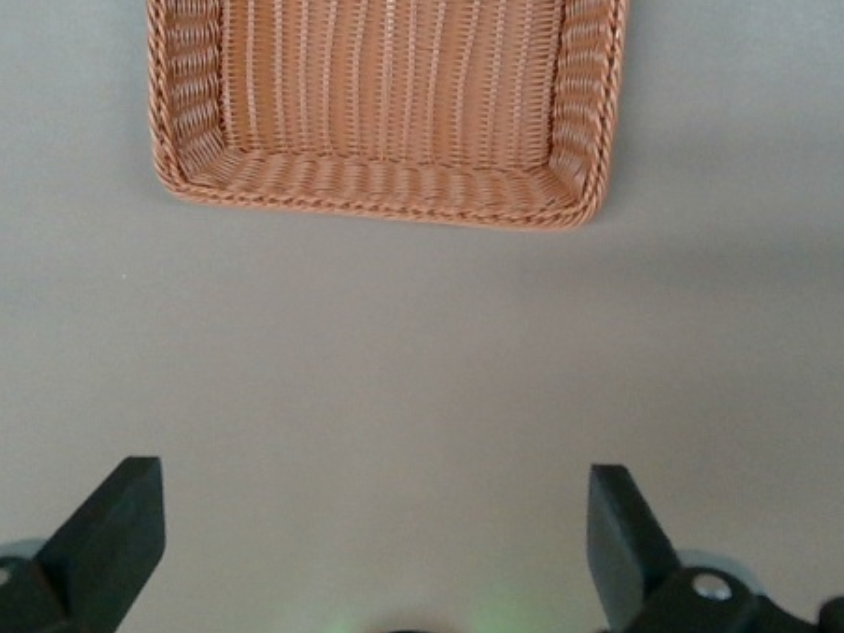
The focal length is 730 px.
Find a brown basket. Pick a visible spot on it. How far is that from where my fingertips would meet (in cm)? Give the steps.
Where the fingertips would meet: at (376, 503), depth ≈ 16.4 cm
Brown basket: at (385, 43), depth ≈ 58.5 cm
Forward = object depth − fingertip depth = 58.5 − 16.4 = 42.1 cm
Right of the fingertips ≈ -1.9 cm
Down from the fingertips ≈ -21.3 cm
Straight-line distance = √(forward² + right² + down²) = √(42.1² + (-1.9)² + (-21.3)²) = 47.2 cm
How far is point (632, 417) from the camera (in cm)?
65.4
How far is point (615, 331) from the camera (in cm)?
63.6
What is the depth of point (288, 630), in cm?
71.8
